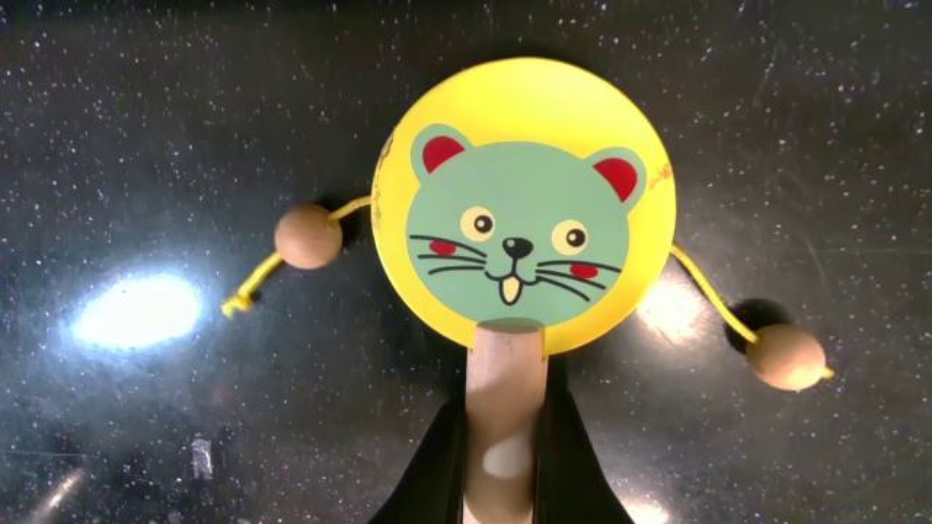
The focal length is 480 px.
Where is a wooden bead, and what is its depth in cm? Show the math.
Location: (309, 233)
Opposite edges: (275, 237), (341, 237)
Apparent span = 341 - 275 = 66 px
True span ≈ 1.2 cm
Depth = focal length * true span / apparent span = 480 * 1.2 / 66 = 8.7 cm
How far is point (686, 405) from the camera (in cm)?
10.2
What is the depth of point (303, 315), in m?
0.103
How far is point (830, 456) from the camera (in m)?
0.103
